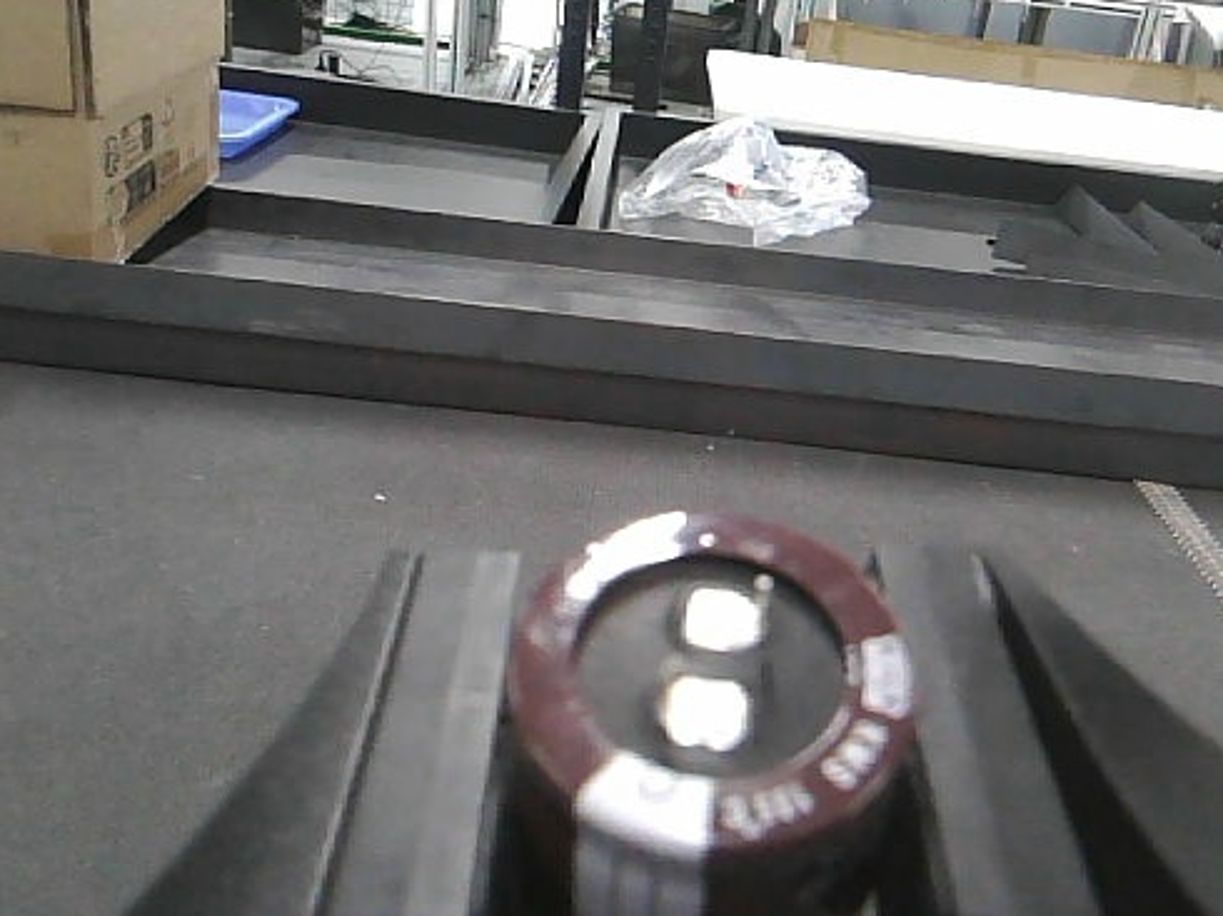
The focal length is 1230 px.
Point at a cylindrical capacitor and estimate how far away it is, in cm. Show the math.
Position in the image: (712, 692)
Edges: (515, 727), (912, 727)
Size in pixels = 912 − 515 = 397 px
Actual size ≈ 2.7 cm
Depth = focal length × actual size / size in pixels = 1230 × 2.7 / 397 = 8.4 cm
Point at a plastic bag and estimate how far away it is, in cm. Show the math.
Position in the image: (735, 175)
Edges: (654, 162), (870, 203)
Size in pixels = √((870 − 654)² + (203 − 162)²) = 220 px
Actual size ≈ 28.1 cm
Depth = focal length × actual size / size in pixels = 1230 × 28.1 / 220 = 157.1 cm
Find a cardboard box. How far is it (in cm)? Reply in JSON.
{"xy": [839, 43], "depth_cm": 332.1}
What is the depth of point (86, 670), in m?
0.551
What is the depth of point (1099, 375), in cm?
79.5
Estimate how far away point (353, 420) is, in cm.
78.4
